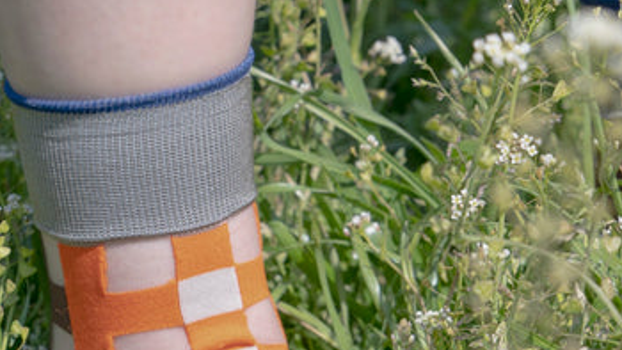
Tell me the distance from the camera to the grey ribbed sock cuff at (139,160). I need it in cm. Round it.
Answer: Approximately 76 cm.
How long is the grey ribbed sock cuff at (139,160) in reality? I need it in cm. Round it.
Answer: Looks like 8 cm.
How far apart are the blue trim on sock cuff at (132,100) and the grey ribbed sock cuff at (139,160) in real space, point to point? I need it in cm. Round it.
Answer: Straight line: 2 cm.
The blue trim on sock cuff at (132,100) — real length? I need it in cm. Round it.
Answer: 8 cm, roughly.
